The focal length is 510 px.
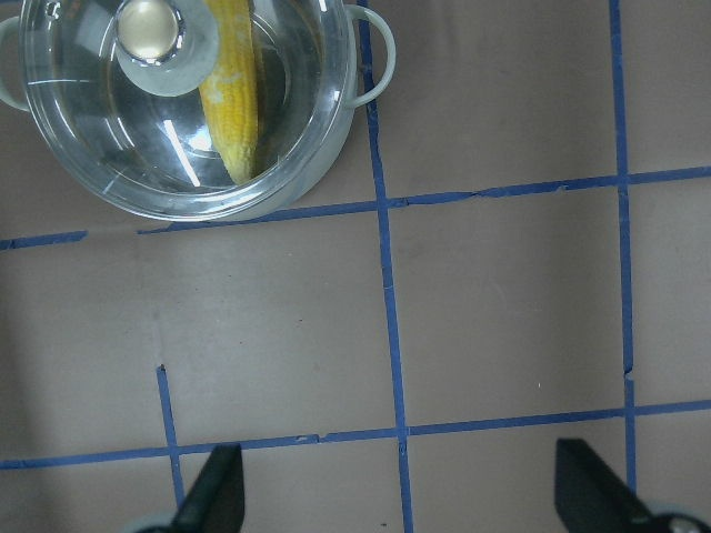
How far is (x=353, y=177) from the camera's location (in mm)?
511

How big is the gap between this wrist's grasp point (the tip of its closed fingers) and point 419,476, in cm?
42.7

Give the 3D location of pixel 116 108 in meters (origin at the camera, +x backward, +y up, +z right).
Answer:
(-0.424, 0.128, -0.204)

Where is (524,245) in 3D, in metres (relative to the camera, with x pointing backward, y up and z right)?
(-0.515, 0.017, 0.163)

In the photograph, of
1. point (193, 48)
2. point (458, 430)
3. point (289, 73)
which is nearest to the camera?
point (193, 48)

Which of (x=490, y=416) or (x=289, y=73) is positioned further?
(x=490, y=416)

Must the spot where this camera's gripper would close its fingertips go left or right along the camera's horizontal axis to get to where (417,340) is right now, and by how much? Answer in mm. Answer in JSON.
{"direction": "right", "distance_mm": 46}

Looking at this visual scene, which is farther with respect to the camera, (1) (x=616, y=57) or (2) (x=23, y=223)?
(2) (x=23, y=223)

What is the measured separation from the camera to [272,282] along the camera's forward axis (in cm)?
52.7

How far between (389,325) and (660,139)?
32.3 cm

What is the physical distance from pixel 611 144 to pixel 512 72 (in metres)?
0.12

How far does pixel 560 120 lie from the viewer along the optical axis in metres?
0.50

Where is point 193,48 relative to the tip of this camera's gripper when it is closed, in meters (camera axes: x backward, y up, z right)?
(-0.167, 0.197, -0.118)

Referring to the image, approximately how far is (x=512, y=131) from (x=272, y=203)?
0.25 m

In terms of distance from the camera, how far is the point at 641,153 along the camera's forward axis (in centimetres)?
50.1

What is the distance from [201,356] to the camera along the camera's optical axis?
0.54m

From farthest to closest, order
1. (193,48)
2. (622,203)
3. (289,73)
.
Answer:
(622,203)
(289,73)
(193,48)

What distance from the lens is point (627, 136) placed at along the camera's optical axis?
500 millimetres

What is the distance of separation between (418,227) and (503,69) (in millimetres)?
172

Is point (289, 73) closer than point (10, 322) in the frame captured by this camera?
Yes

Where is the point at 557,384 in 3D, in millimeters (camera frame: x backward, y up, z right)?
(-533, -126, 202)

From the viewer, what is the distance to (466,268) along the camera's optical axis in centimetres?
52.0

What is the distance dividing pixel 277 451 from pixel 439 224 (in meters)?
0.30

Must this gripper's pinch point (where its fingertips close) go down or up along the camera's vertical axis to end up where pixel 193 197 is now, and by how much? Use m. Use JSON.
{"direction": "up", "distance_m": 0.110}

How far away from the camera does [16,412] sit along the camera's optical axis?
1.815 ft

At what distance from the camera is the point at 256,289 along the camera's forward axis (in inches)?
20.79

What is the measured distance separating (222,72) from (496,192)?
0.28m
